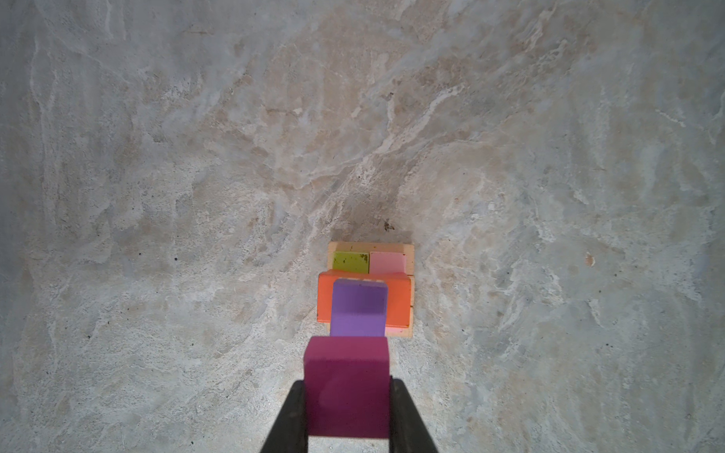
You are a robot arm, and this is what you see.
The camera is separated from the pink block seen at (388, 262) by 209 millimeters.
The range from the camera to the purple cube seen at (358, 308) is 138 millimeters.
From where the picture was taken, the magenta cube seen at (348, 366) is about 87 millimeters away.
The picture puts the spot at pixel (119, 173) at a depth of 254 millimeters.
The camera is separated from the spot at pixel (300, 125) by 250 millimeters.
